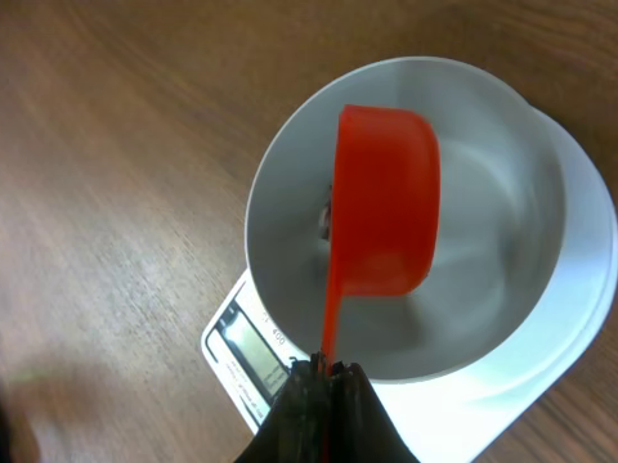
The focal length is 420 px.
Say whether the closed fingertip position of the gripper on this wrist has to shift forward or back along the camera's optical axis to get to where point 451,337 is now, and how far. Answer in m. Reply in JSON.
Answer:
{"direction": "forward", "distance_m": 0.069}

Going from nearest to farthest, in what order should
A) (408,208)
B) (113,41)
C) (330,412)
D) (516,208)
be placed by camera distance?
(330,412) → (408,208) → (516,208) → (113,41)

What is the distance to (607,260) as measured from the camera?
0.153 m

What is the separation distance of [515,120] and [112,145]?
35.7 cm

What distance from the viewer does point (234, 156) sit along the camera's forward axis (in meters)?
0.312

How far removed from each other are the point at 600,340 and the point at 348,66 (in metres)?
0.215

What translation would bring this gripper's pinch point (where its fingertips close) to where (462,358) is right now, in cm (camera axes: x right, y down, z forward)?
(4.4, 0.6, 3.8)

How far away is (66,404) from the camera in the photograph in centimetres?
34.9

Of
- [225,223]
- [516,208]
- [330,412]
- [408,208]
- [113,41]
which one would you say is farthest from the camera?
[113,41]

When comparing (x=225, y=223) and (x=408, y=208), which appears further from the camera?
(x=225, y=223)

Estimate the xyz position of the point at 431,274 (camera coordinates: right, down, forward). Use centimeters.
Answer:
(5.4, 1.9, 17.9)

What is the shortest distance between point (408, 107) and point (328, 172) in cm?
4.9

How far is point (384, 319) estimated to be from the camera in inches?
7.20

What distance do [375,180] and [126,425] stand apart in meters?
0.298

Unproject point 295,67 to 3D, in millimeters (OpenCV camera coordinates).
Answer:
(-9, -118, 301)

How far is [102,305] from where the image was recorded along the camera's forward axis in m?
0.353

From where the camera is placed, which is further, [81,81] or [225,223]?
[81,81]

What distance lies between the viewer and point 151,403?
30.3 centimetres

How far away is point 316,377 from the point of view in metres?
0.084

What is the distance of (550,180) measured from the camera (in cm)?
13.2

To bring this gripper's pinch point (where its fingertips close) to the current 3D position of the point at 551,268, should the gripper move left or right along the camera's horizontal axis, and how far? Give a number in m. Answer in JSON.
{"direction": "right", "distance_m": 0.068}

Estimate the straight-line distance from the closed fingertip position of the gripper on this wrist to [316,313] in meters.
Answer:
0.084

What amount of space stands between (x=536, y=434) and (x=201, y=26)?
380mm

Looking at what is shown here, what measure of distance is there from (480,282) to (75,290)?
1.133 ft

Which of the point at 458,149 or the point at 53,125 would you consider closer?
the point at 458,149

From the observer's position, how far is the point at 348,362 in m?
0.157

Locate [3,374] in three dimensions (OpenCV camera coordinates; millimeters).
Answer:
(-283, 133, 403)
